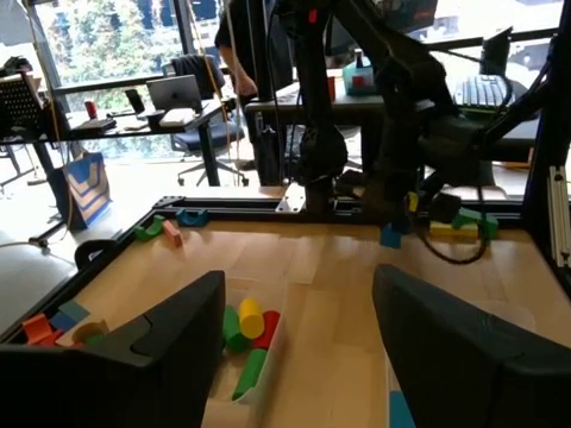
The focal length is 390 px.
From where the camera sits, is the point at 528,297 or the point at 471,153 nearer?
the point at 471,153

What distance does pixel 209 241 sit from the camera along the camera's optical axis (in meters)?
0.74

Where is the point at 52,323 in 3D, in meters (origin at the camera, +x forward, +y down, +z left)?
(0.534, 0.162, 0.342)

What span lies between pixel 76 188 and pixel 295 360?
2.92 metres

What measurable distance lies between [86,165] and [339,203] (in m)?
2.80

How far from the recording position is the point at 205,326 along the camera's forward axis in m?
0.08

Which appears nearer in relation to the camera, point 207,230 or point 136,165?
point 207,230

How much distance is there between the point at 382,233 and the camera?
664 millimetres

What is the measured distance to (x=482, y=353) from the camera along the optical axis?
0.208ft

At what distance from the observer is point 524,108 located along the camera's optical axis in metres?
0.59

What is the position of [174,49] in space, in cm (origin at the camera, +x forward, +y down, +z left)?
(329.0, -144.0, 97.5)

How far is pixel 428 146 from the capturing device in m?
0.50

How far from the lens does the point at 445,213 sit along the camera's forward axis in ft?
1.84

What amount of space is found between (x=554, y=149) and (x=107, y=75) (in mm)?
3673

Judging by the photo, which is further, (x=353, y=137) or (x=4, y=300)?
(x=4, y=300)

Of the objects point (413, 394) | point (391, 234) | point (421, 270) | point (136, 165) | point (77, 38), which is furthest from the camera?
point (136, 165)

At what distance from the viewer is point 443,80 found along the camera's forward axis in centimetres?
51.1

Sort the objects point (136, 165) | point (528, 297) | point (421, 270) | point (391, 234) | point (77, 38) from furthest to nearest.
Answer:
point (136, 165) → point (77, 38) → point (391, 234) → point (421, 270) → point (528, 297)

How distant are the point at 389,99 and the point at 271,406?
0.40 metres

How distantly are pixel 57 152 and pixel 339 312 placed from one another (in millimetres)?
3069

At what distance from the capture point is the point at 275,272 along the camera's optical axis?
62.8 centimetres

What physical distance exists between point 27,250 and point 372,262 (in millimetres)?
2902

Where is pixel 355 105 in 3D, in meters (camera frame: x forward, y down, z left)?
(1.013, -0.281, -0.176)
